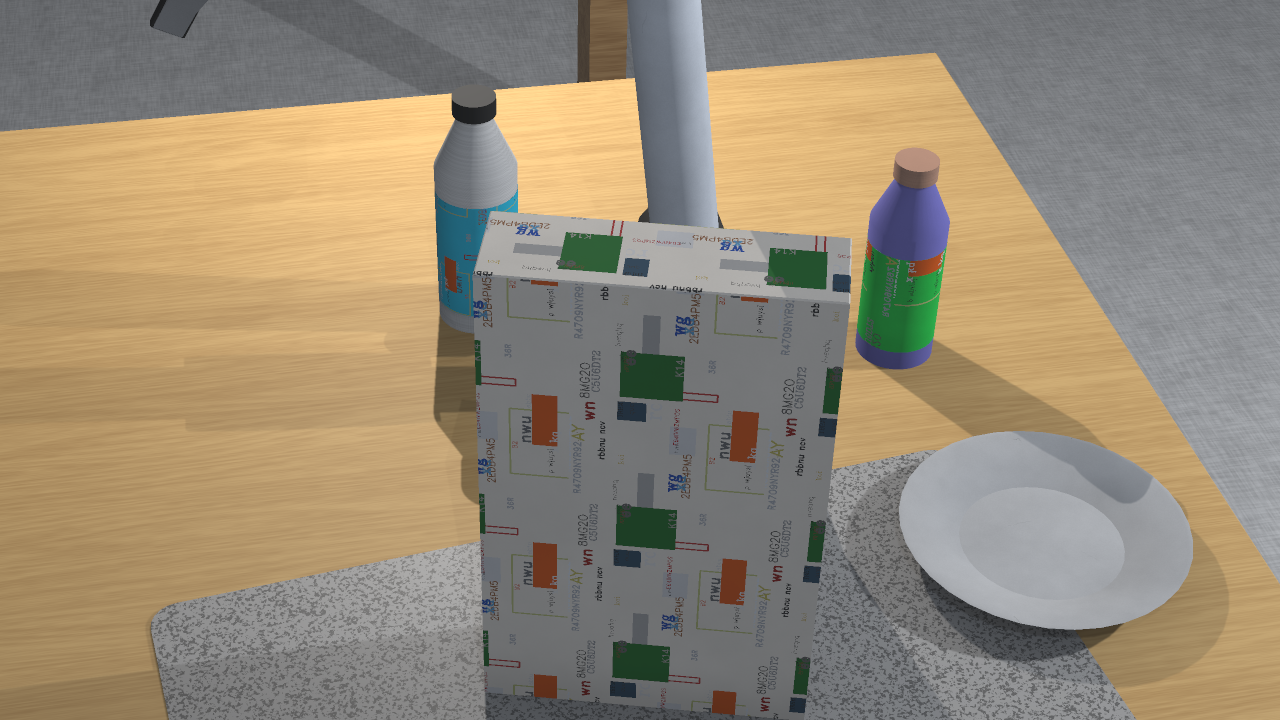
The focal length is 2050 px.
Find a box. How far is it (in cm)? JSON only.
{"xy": [655, 458], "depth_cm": 106.4}
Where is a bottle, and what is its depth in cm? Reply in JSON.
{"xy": [469, 196], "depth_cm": 138.7}
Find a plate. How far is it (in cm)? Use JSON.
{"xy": [1046, 530], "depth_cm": 130.3}
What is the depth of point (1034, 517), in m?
1.312
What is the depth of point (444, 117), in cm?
168.8
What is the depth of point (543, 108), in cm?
170.3
